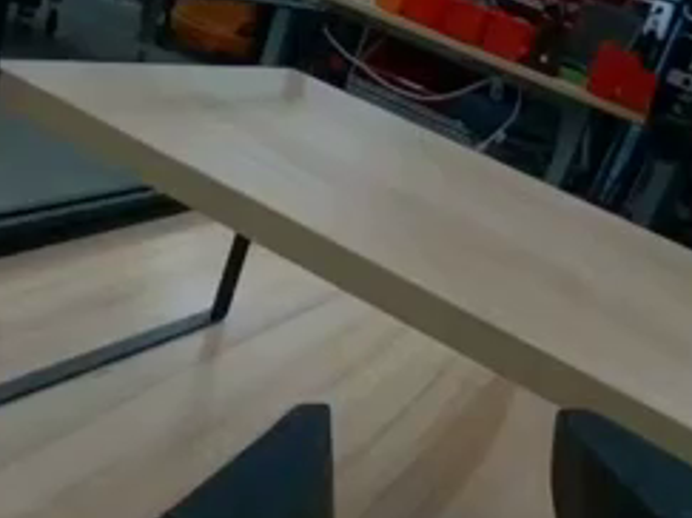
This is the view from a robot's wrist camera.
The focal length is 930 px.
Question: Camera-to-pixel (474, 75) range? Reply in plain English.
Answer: The depth of pixel (474, 75) is 298.6 cm.

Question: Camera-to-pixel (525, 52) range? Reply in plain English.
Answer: The depth of pixel (525, 52) is 269.6 cm.

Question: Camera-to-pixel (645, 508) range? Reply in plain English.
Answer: The depth of pixel (645, 508) is 7.8 cm.

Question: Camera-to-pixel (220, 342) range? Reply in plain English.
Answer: The depth of pixel (220, 342) is 49.5 cm.

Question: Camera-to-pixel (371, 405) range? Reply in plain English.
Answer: The depth of pixel (371, 405) is 48.5 cm.

